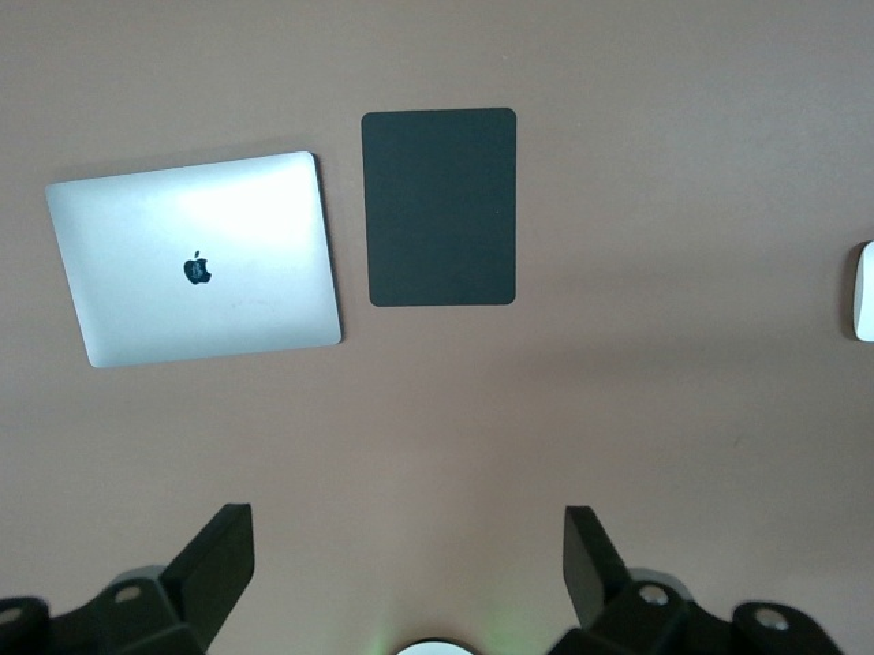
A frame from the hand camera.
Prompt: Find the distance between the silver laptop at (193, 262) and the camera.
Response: roughly 0.596 m

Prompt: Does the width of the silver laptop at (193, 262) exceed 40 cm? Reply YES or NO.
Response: NO

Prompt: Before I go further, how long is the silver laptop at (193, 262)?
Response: roughly 0.308 m

